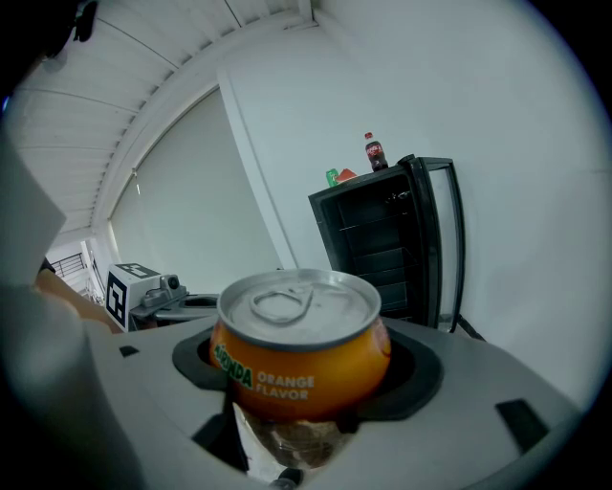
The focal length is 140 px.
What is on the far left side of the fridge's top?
A small green item.

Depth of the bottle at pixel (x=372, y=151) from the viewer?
Roughly 46.6 centimetres.

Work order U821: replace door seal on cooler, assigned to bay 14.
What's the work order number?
The work order number is U821.

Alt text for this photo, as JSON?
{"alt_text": "Fisheye view of an orange drink can held in a gripper, with an open black mini fridge against a white wall behind it."}

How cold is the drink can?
Can't tell from a photo.

